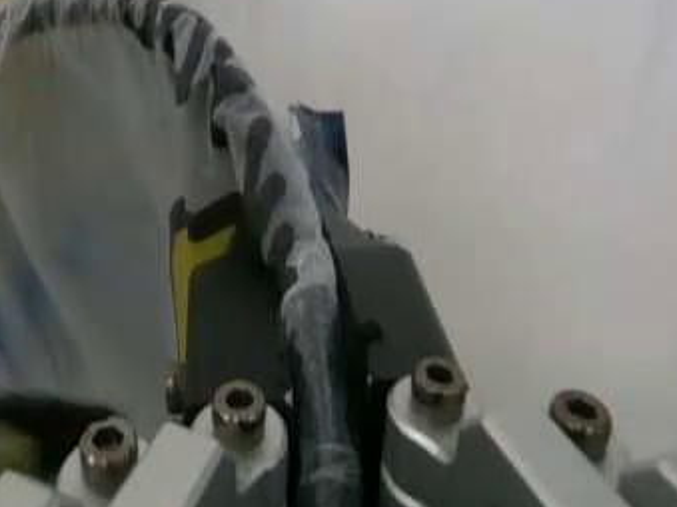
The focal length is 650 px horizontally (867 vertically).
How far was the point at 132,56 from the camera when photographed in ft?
0.474

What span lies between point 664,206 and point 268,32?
0.234m

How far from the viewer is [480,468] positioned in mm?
85

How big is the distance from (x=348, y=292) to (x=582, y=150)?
310 millimetres

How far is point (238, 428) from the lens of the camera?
86mm

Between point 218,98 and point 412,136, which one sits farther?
point 412,136

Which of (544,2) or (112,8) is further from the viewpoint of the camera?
(544,2)

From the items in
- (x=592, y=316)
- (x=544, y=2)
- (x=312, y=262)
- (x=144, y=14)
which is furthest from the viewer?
(x=592, y=316)

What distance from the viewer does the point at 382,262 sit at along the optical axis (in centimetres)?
11.5

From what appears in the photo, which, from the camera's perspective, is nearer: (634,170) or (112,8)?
(112,8)

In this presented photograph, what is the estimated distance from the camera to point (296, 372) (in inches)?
3.92

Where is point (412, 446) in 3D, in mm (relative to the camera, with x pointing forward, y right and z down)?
(91, 9, 19)

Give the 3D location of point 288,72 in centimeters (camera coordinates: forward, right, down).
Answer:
(35.6, -2.9, -7.4)

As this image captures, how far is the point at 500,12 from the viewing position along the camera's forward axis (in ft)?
1.165

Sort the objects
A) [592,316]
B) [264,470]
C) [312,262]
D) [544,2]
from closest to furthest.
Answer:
[264,470] → [312,262] → [544,2] → [592,316]

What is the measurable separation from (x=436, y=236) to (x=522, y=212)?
0.158ft

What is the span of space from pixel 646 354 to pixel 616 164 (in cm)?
10.0

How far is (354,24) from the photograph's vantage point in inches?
13.80

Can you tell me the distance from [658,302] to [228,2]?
0.931 ft

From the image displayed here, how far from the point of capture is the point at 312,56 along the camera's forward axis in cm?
35.4

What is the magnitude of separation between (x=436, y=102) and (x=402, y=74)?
0.022 metres

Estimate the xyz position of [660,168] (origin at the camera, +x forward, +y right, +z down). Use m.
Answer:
(0.393, 0.173, -0.035)

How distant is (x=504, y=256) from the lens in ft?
1.325
